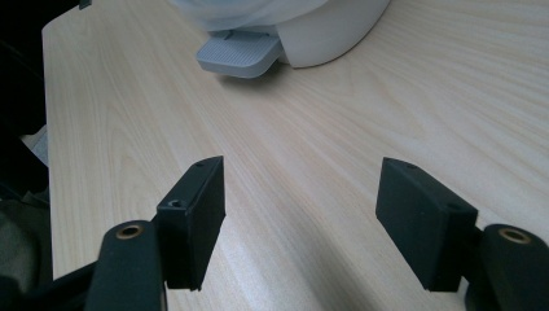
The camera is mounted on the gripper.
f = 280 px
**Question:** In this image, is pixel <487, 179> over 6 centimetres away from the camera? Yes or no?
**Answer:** yes

